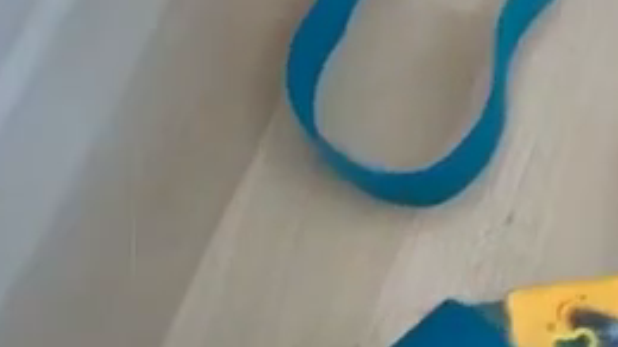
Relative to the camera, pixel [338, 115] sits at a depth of 20.1 cm.
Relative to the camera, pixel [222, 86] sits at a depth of 21.7 cm.
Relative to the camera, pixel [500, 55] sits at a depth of 18.9 cm.
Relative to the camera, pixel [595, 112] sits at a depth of 17.8 cm.
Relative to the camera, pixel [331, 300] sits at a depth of 17.8 cm.
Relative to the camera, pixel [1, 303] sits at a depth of 20.8 cm.
